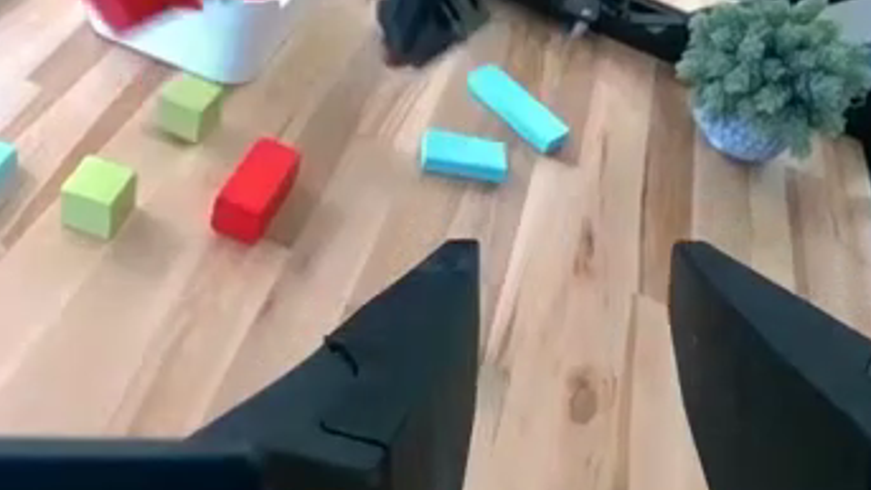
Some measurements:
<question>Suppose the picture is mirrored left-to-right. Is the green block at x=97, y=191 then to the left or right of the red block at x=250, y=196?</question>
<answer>right</answer>
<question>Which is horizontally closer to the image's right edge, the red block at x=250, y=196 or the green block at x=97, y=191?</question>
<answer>the red block</answer>
